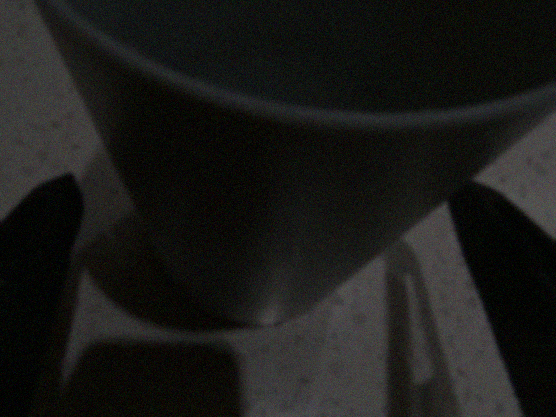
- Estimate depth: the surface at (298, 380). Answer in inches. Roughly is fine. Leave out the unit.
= 5
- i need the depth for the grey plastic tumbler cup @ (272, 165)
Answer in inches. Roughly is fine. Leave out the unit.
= 2
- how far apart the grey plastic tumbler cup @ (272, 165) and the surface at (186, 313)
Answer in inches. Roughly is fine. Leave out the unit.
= 4
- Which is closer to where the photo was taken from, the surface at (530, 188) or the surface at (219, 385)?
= surface at (219, 385)
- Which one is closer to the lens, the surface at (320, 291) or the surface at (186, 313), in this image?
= surface at (320, 291)
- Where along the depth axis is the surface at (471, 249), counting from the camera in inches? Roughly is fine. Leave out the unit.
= 4
